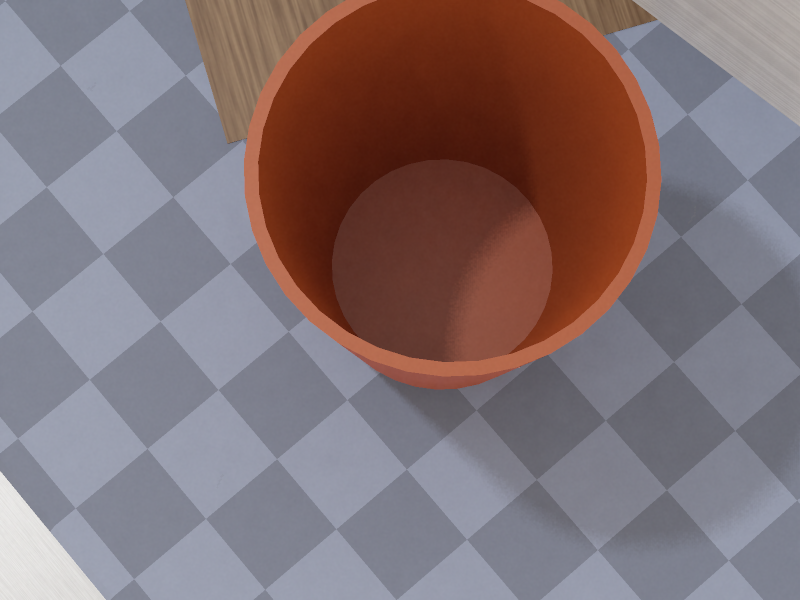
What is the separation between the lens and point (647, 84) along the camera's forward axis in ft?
1.875

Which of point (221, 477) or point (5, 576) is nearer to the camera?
point (221, 477)

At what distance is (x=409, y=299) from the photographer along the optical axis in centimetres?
55.6

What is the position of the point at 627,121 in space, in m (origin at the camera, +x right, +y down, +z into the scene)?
(0.048, -0.038, 0.476)

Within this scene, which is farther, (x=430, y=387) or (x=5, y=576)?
(x=5, y=576)

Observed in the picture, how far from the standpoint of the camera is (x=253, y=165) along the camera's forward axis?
0.467m

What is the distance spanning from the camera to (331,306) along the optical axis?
53.1cm

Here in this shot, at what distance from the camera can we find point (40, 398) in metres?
0.555

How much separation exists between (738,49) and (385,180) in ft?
0.307

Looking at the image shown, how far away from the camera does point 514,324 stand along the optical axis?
1.820 feet

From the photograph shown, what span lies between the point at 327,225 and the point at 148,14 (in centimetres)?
7.8

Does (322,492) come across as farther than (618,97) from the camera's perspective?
Yes

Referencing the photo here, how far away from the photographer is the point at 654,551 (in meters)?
0.548

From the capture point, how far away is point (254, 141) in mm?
468

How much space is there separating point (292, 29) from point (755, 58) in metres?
0.118

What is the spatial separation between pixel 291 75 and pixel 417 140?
82 millimetres

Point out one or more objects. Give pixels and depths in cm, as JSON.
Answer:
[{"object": "cup", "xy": [452, 182], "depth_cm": 56.2}]

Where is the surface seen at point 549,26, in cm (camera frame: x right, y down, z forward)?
(3.2, -5.9, 48.0)
